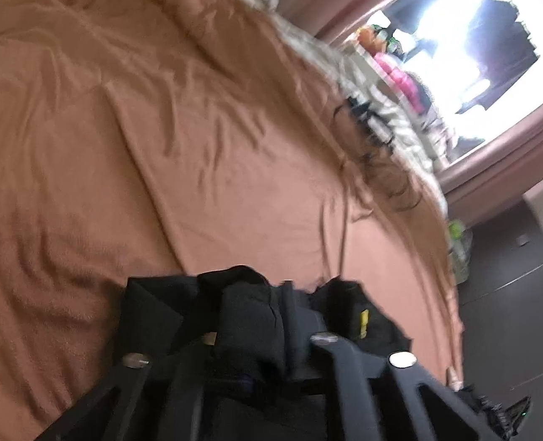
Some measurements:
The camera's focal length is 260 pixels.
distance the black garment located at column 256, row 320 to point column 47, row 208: 21.2 centimetres
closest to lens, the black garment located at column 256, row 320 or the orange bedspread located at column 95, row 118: the black garment
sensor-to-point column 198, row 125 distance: 35.7 centimetres
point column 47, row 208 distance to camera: 16.3 centimetres
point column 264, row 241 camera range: 33.0 centimetres
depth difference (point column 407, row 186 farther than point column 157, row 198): 46.6 centimetres
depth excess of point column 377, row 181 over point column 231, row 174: 32.1 centimetres
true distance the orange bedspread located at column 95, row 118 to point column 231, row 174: 20.2 centimetres
